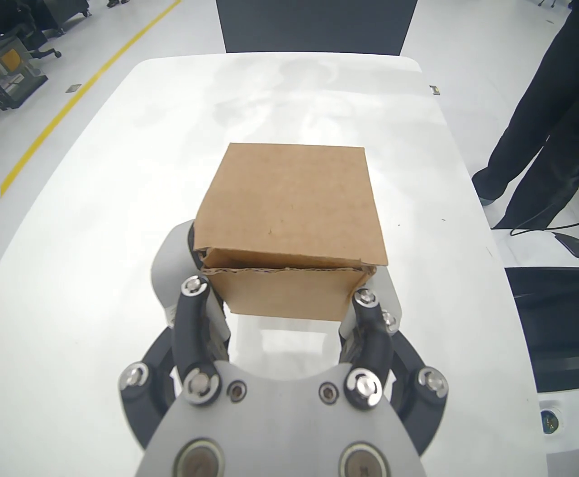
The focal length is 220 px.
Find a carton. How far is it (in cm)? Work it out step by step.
Position in the image: (289, 207)
Edges: (194, 227), (382, 235)
Span in the image = sqrt((382 - 194)^2 + (235 - 227)^2) = 188 px
Actual span: about 7.8 cm
Depth = focal length * actual span / span in the image = 220 * 7.8 / 188 = 9.1 cm
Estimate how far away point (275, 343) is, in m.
0.193
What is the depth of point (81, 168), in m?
0.307
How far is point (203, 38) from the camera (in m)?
2.019
